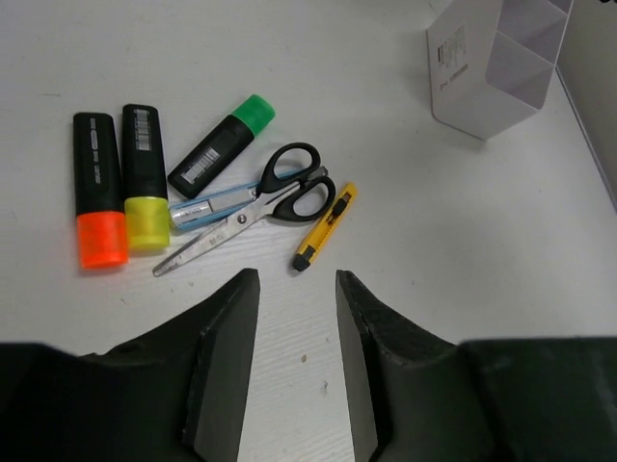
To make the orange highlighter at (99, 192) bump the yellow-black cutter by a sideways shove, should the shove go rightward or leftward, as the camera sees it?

rightward

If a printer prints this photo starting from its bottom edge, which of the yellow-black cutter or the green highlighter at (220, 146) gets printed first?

the yellow-black cutter

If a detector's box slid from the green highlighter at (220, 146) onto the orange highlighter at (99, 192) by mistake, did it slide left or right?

left

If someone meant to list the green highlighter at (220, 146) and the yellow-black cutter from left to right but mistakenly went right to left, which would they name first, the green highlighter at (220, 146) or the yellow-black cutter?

the yellow-black cutter

